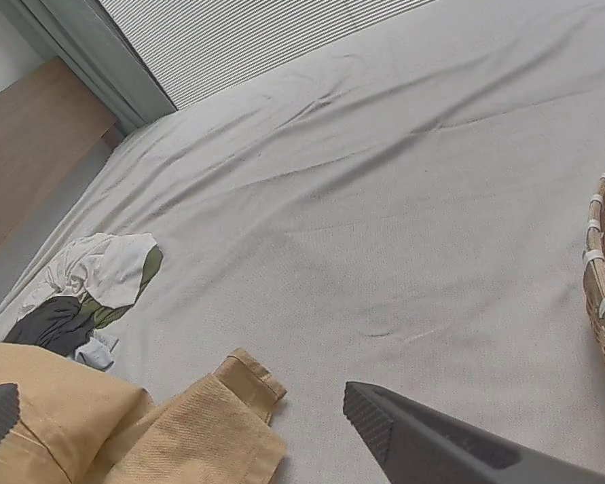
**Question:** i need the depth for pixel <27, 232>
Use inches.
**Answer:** Pixel <27, 232> sits about 36.4 inches away.

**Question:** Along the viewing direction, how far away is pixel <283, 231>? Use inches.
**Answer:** I'd say 19.9 inches.

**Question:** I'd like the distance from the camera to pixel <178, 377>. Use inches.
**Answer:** Its depth is about 15.6 inches.

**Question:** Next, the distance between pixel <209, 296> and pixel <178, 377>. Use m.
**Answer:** Approximately 0.121 meters.

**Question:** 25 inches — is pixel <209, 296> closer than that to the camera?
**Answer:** Yep

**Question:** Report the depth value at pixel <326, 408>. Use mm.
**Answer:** Approximately 314 millimeters.

